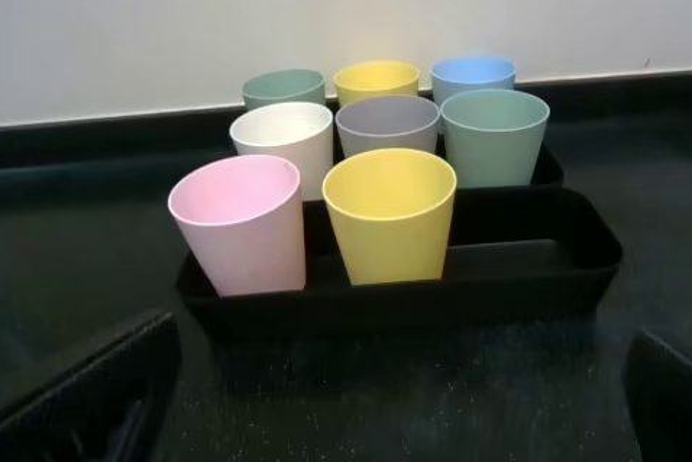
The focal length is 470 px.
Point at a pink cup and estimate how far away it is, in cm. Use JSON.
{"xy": [239, 223], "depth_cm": 23.2}
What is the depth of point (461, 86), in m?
0.382
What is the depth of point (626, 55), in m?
0.475
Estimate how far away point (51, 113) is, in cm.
49.8
